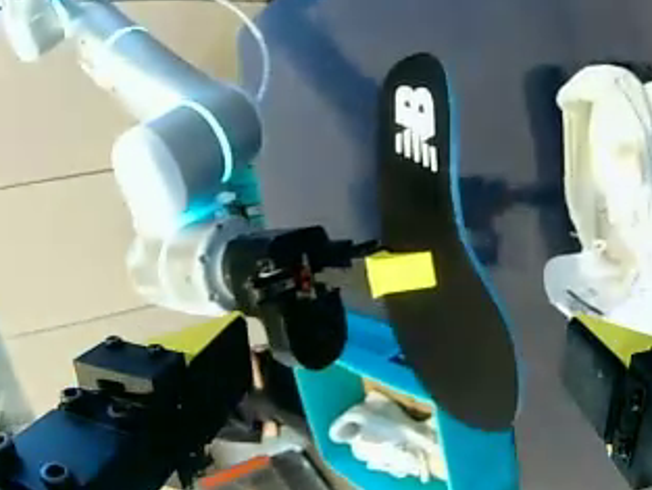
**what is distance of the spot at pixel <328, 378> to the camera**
Depth: 83.5 cm.

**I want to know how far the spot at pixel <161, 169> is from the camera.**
I'd say 39.4 cm.

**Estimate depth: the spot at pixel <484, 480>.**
Its depth is about 54.4 cm.

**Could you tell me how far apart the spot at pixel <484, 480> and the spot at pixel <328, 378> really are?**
36.9 cm or so.

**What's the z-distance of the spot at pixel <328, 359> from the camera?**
35.9 cm, roughly.

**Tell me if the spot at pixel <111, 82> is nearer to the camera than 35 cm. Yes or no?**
no

